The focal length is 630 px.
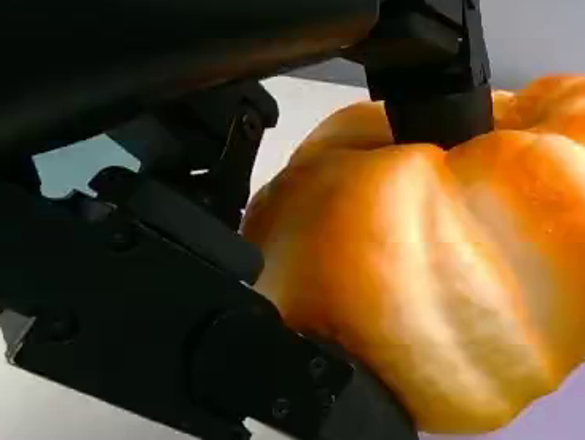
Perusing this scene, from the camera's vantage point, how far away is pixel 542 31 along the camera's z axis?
1.453ft

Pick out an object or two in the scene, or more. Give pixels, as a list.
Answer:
- bread (491,257)

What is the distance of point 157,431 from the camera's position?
0.796ft

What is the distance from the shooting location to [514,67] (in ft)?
1.540

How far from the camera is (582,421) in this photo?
0.857 ft

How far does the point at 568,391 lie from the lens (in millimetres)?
272

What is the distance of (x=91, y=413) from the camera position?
0.245 m

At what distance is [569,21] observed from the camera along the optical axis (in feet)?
1.428
